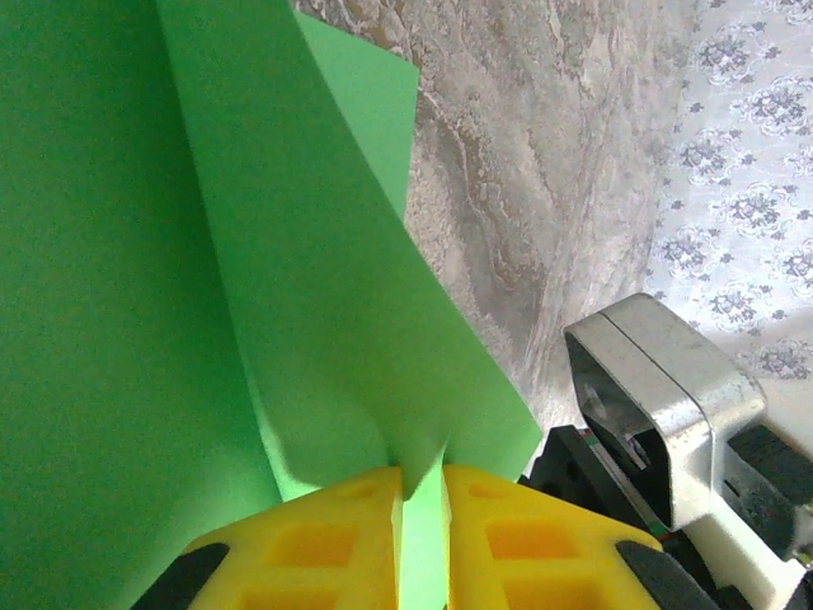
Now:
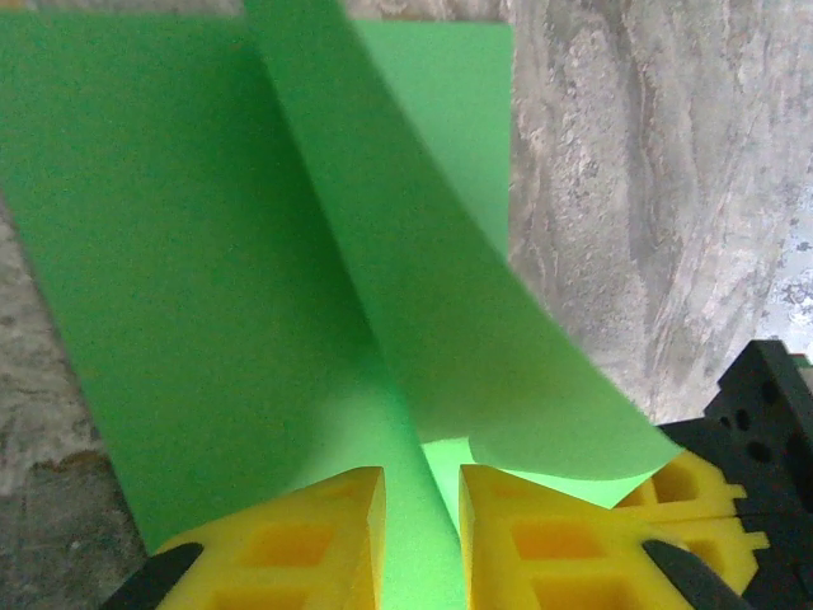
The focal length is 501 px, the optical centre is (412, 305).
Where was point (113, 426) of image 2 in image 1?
out of view
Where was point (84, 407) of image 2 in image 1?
out of view
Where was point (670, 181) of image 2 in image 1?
[517, 219]
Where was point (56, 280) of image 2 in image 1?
out of view
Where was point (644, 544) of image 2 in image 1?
on the gripper
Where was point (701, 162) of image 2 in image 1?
[553, 183]
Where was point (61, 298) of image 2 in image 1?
out of view
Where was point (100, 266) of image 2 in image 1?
out of view
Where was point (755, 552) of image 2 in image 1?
out of view
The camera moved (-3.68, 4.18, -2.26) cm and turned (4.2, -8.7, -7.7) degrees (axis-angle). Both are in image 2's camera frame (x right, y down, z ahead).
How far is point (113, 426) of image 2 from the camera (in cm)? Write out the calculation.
Match in image 1: out of view, so can't triangulate
Depth ≈ 6.9 cm
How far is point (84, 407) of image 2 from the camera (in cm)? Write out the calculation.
Match in image 1: out of view, so can't triangulate
Depth ≈ 6.6 cm
